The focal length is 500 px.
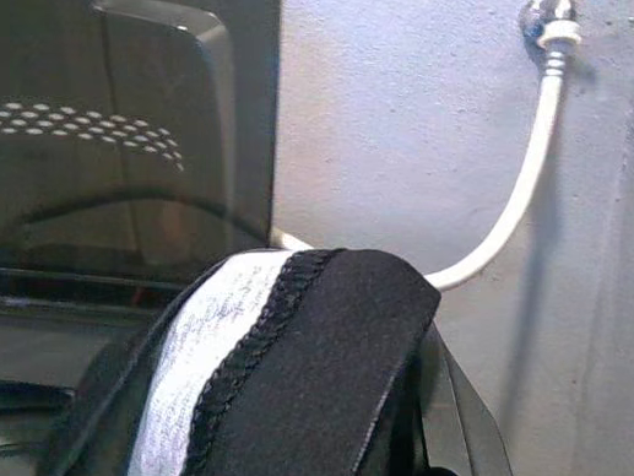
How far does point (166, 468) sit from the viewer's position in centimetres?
6.6

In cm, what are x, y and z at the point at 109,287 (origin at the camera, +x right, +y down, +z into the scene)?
(-18.2, 4.4, 43.7)

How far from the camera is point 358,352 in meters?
0.070

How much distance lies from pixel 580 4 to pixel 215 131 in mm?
404

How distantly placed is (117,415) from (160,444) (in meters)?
0.012

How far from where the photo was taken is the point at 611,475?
1.778ft

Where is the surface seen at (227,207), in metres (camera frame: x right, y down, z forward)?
(-0.074, -0.025, 0.415)

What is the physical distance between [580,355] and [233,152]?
0.468 metres

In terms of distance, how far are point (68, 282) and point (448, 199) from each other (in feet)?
1.327

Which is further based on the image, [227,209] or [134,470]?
[227,209]

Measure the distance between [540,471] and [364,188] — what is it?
1.373 feet

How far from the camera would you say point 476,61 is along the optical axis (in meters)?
0.546

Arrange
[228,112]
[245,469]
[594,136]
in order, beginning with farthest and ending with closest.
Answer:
[594,136] → [228,112] → [245,469]

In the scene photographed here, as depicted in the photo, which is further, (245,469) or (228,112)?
(228,112)

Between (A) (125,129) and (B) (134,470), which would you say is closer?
(B) (134,470)

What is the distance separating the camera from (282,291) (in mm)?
78

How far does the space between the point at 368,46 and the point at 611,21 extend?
0.253m

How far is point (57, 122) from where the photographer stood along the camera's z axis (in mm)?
425

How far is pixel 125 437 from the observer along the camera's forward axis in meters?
0.073

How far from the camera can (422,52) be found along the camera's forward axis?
0.551 m

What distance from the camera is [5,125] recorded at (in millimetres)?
430

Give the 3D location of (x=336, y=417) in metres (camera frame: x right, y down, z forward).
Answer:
(0.003, 0.023, 0.064)

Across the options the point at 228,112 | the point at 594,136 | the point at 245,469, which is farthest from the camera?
the point at 594,136
